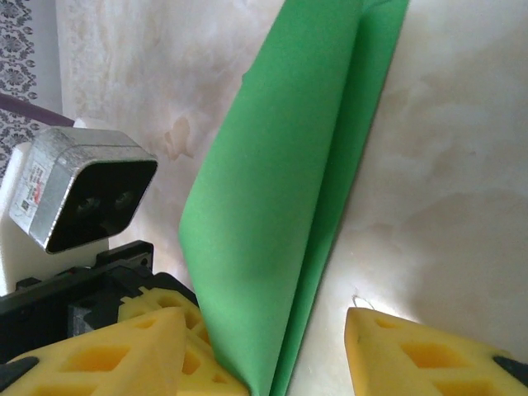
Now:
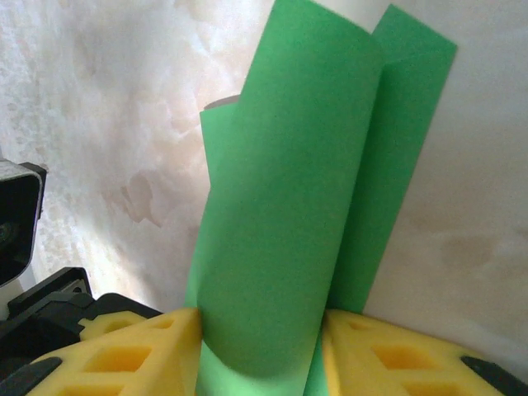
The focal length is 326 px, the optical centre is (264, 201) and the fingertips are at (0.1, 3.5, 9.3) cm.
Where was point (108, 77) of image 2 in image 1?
[169, 42]
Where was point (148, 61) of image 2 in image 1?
[201, 22]
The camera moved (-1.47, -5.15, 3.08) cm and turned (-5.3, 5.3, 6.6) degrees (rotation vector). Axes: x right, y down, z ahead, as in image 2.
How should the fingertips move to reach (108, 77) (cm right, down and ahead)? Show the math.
In image 1: (169, 42)
Lens distortion: small
Corrected for the turn = (169, 42) rotated by (5.3, -5.3, -6.6) degrees = (108, 11)
Parallax in y = 11 − 77 = -66 px
Pixels from centre = 11 − 201 = -190 px
Depth = (focal length × move down − pixels from centre × move ahead) ÷ parallax = (326 × (-5.15) − (-190) × 3.08) ÷ (-66) = (-1678.9 − (-585.2)) ÷ (-66) = -1093.7 ÷ (-66) = 16.6 cm
Right of the camera = (x − centre x) × depth ÷ focal length = (108 − 264) × 16.6 ÷ 326 = -7.9 cm
Down from the camera = (y − centre y) × depth ÷ focal length = (77 − 201) × 16.6 ÷ 326 = -6.3 cm
From the fingertips = (right, down, depth) − fingertips = (-7.9, -6.3, 16.6) − (0.1, 3.5, 9.3) = (-8.0, -9.8, 7.3) cm
Would closing now pinch that exact spot? no
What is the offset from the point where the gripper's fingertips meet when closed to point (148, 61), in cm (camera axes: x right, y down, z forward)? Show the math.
In image 1: (201, 22)
Lens distortion: small
Corrected for the turn = (201, 22) rotated by (5.3, -5.3, -6.6) degrees = (140, -14)
Parallax in y = -14 − 61 = -75 px
Pixels from centre = -14 − 201 = -215 px
Depth = (focal length × move down − pixels from centre × move ahead) ÷ parallax = (326 × (-5.15) − (-215) × 3.08) ÷ (-75) = (-1678.9 − (-662.2)) ÷ (-75) = -1016.7 ÷ (-75) = 13.6 cm
Right of the camera = (x − centre x) × depth ÷ focal length = (148 − 264) × 13.6 ÷ 326 = -4.8 cm
Down from the camera = (y − centre y) × depth ÷ focal length = (61 − 201) × 13.6 ÷ 326 = -5.8 cm
From the fingertips = (right, down, depth) − fingertips = (-4.8, -5.8, 13.6) − (0.1, 3.5, 9.3) = (-4.9, -9.3, 4.3) cm
Would closing now pinch that exact spot? no
